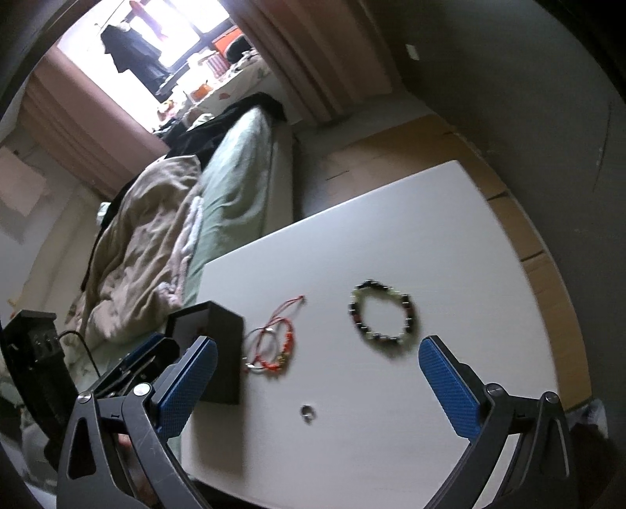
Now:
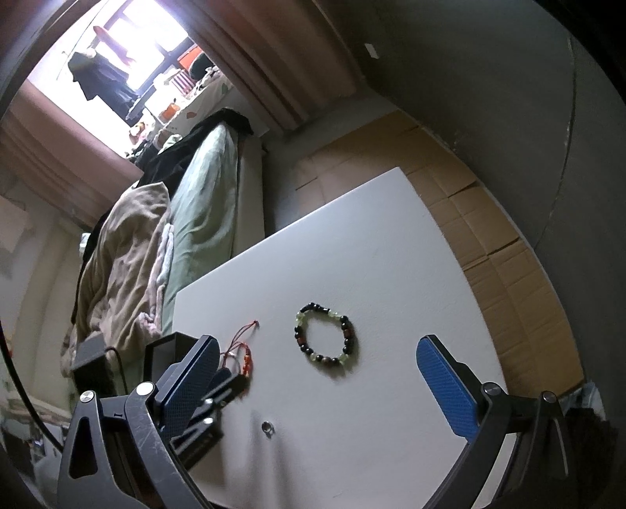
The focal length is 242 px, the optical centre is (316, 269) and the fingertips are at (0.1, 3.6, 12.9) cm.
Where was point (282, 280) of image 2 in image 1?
[335, 256]
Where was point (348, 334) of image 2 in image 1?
[410, 313]
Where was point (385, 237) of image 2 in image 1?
[447, 223]
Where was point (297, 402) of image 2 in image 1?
[346, 384]
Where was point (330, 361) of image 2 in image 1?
[388, 340]
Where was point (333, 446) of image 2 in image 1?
[384, 432]
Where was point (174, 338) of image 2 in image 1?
[207, 308]
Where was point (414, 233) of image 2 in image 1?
[475, 222]
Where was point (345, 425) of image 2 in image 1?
[400, 409]
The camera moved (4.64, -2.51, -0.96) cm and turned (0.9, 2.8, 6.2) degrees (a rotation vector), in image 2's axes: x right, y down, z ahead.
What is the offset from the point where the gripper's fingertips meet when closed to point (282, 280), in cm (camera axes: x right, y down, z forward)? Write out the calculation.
In image 1: (335, 256)
Lens distortion: small
Without the rotation = (335, 256) rotated by (-0.9, -2.8, -6.2) degrees = (322, 258)
Disparity in x = 322 - 282 = 40 px
Pixels from centre = 322 - 316 = 6 px
Depth = (focal length * move right - pixels from centre * move ahead) / disparity = (242 * 4.64 - 6 * (-0.96)) / 40 = (1122.88 - (-5.76)) / 40 = 1128.64 / 40 = 28.2 cm
Right of the camera = (x - centre x) * depth / focal length = (282 - 316) * 28.2 / 242 = -4.0 cm
Down from the camera = (y - centre y) * depth / focal length = (280 - 269) * 28.2 / 242 = 1.3 cm
From the fingertips = (right, down, depth) - fingertips = (-4.0, 1.3, 28.2) - (0.1, 3.6, 12.9) = (-4.1, -2.3, 15.3) cm
Between the fingers? no
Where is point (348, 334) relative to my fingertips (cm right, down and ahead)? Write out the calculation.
In image 1: (410, 313)
Lens distortion: too large to triangulate
Depth: about 20.4 cm
Right of the camera: about 2.8 cm
Down from the camera: about 5.7 cm
From the fingertips = (right, down, depth) - fingertips = (2.8, 5.7, 20.4) - (0.1, 3.6, 12.9) = (2.7, 2.1, 7.5) cm
Between the fingers? no
